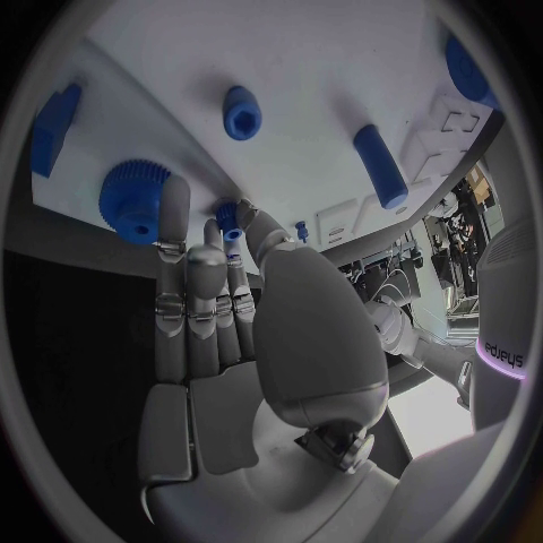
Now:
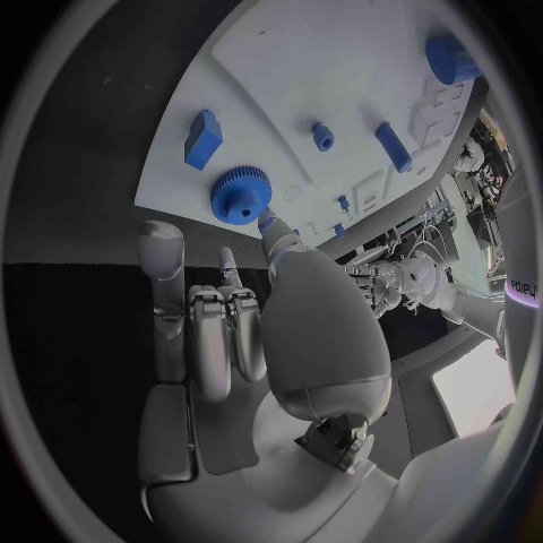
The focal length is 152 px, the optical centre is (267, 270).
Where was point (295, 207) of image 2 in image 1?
hidden
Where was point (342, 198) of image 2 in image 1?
[300, 225]
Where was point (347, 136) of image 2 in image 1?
[306, 130]
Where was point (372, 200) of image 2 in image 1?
[339, 233]
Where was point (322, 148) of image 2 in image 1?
[238, 134]
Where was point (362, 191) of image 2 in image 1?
[327, 221]
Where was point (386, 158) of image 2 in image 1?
[365, 184]
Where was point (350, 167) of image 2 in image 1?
[310, 186]
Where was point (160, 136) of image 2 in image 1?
out of view
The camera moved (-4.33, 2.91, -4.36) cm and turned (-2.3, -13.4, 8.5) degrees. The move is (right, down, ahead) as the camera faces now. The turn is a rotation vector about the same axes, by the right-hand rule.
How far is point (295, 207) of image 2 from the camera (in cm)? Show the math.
Match in image 1: hidden, so can't triangulate
Estimated depth ~ 19.8 cm
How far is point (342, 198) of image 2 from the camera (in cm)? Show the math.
Match in image 1: (300, 225)
Lens distortion: too large to triangulate
Estimated depth ~ 20.6 cm
